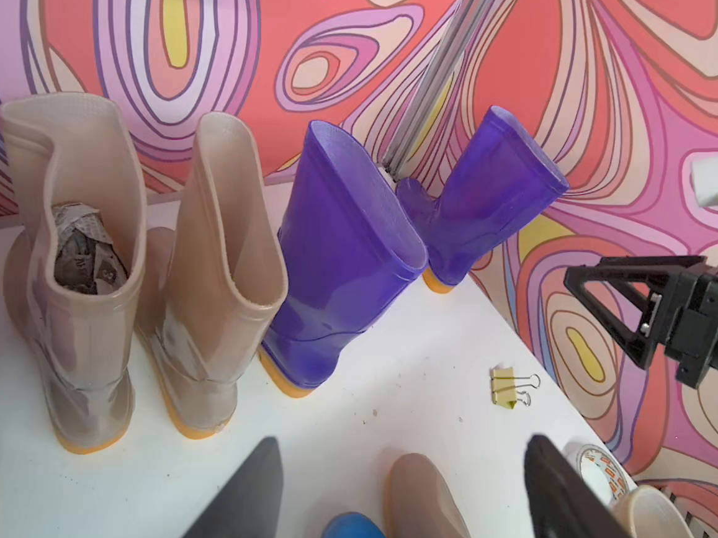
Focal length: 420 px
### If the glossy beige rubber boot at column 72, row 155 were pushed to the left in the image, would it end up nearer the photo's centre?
no

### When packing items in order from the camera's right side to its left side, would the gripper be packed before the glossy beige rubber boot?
yes

